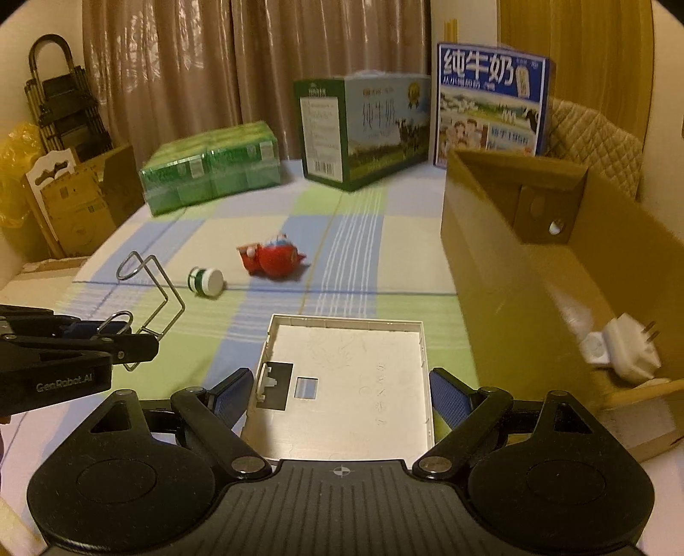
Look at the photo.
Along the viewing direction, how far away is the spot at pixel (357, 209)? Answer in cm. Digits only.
49

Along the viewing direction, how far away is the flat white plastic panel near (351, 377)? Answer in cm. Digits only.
15

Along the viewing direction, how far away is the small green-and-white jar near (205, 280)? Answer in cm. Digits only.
33

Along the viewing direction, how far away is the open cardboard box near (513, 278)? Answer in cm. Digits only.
17

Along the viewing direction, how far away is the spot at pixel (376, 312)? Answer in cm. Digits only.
32

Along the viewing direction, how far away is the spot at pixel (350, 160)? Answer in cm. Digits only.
50

